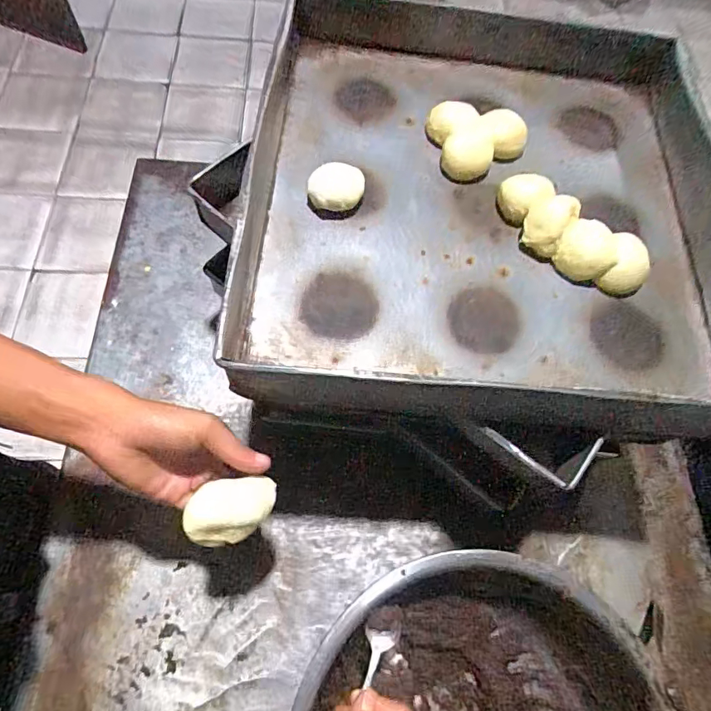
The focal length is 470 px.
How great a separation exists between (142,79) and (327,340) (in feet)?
6.67

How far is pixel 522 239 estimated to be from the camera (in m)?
0.46

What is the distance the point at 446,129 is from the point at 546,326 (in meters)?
0.23

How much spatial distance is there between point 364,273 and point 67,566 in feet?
1.55

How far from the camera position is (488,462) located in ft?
1.51

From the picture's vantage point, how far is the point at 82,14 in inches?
78.96

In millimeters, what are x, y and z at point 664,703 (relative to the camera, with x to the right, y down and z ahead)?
(272, 306, 415)

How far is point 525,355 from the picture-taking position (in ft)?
1.38

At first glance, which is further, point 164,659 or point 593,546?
point 593,546

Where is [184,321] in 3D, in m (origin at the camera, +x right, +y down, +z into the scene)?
(-0.239, -0.048, 0.661)

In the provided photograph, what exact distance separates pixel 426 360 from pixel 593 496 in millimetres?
357

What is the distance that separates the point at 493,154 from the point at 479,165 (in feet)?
0.07

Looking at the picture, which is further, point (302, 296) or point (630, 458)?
point (630, 458)

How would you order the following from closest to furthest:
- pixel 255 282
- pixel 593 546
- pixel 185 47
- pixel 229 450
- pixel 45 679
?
1. pixel 229 450
2. pixel 255 282
3. pixel 45 679
4. pixel 593 546
5. pixel 185 47

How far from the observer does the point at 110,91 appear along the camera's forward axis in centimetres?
195.9

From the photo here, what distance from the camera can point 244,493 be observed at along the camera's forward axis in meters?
0.40

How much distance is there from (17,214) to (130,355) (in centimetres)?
132.6

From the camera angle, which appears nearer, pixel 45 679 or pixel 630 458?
pixel 45 679

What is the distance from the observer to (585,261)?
0.44 m

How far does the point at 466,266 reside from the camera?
45.6cm

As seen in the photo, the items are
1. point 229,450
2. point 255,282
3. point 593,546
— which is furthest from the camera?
point 593,546

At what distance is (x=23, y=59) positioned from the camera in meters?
2.03

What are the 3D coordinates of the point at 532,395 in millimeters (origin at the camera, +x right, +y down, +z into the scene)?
(148, 34, 393)
